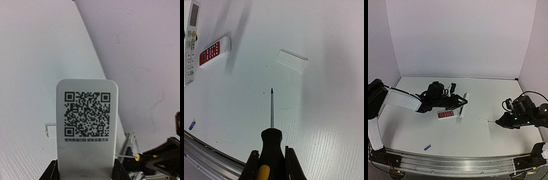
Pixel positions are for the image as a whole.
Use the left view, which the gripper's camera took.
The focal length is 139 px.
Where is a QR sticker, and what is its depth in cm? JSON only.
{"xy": [86, 122], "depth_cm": 8.1}
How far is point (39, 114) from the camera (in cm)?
24.7
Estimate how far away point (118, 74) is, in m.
0.615
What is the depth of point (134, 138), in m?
0.661
